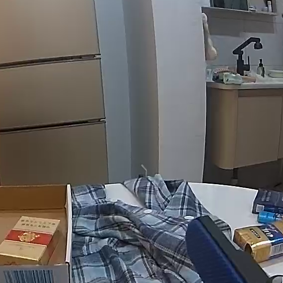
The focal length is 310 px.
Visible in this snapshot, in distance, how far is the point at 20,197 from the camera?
42.4cm

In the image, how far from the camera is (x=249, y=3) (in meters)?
1.774

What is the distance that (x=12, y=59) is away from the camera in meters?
1.006

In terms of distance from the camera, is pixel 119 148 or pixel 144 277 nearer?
pixel 144 277

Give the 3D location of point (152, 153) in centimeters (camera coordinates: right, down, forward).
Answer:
(5.1, 5.7, 144.6)

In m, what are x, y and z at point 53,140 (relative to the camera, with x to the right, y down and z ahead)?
(-0.334, -0.004, 1.126)

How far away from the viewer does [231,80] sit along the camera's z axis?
135.9 centimetres

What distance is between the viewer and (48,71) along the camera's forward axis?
1.059 m

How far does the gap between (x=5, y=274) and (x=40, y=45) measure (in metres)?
0.938

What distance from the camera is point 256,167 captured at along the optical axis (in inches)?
81.97

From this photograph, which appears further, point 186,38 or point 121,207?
point 186,38

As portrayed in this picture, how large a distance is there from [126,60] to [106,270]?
1474 mm

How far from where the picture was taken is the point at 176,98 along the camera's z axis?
1.320 m

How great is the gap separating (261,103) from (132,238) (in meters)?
1.282

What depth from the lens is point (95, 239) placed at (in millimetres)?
378

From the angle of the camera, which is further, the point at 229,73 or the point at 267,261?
the point at 229,73

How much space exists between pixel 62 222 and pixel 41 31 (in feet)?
2.738
